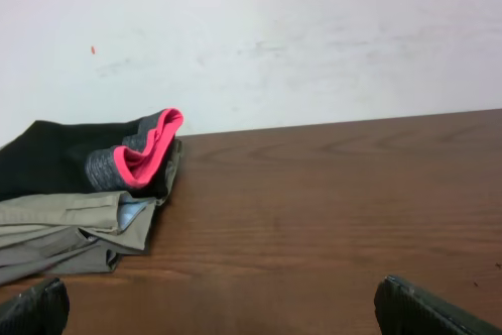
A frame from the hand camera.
With the gripper as reference, the black cloth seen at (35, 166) sits to the left.
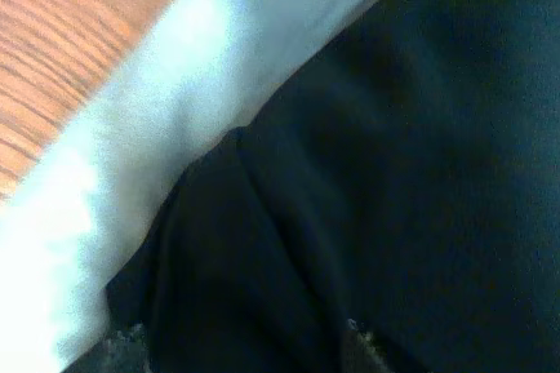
With the gripper as reference, the black cloth seen at (425, 201) sits to the right.
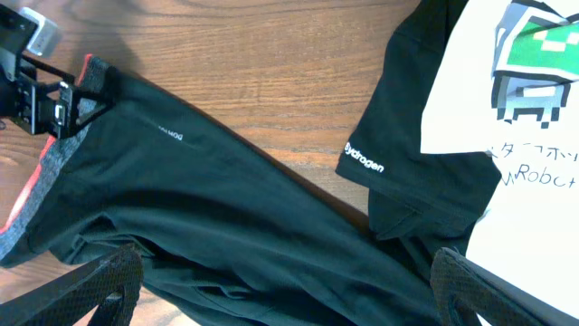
With the gripper as reference, the black cloth seen at (156, 182) sits to the left.
